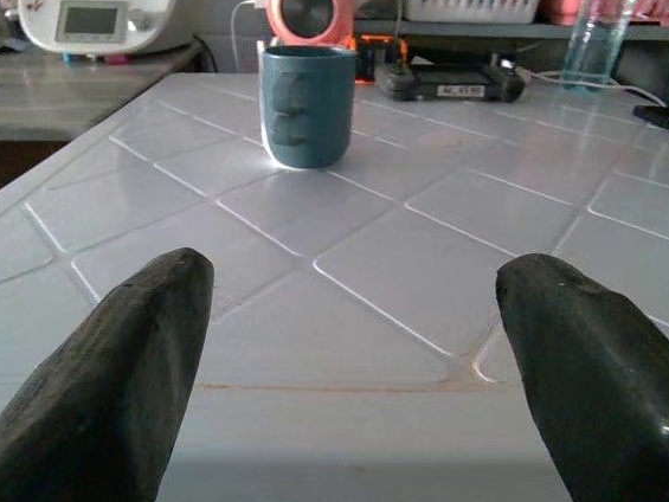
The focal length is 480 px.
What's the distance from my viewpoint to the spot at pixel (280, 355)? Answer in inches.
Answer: 8.1 in from the camera.
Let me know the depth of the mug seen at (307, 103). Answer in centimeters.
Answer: The camera is 36.3 cm from the mug seen at (307, 103).
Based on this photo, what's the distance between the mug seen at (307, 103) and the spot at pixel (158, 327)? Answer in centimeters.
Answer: Best guess: 31.7 cm.
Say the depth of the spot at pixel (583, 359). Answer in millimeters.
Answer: Somewhere near 72 mm.
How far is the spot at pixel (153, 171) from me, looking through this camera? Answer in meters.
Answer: I'd estimate 0.400 m.
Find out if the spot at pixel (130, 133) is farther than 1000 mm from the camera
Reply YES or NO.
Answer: NO
